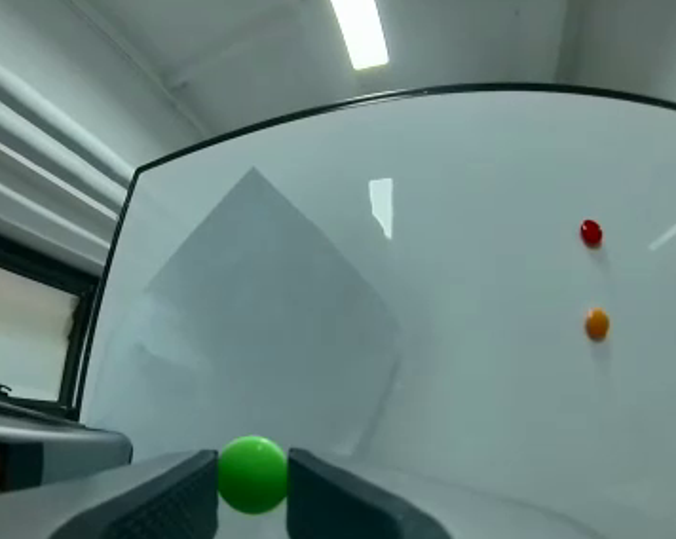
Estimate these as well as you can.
more distant of the spot at pixel (350, 63) / the spot at pixel (80, 437): spot at pixel (350, 63)
measured depth of the spot at pixel (19, 200) (centimetres): 82.7
far object the spot at pixel (67, 230) vs the spot at pixel (128, 133): spot at pixel (128, 133)
depth at the spot at pixel (319, 213) (centimetres): 40.4
distance between the spot at pixel (319, 213) and the spot at pixel (67, 230) (centimetres): 154.8
range to the spot at pixel (388, 234) (centimetres): 37.1
